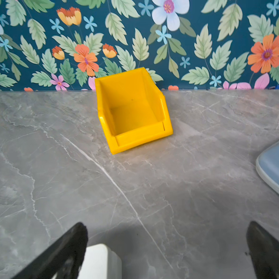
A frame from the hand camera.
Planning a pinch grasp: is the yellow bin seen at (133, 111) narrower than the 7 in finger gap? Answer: Yep.
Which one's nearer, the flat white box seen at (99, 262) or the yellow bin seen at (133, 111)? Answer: flat white box
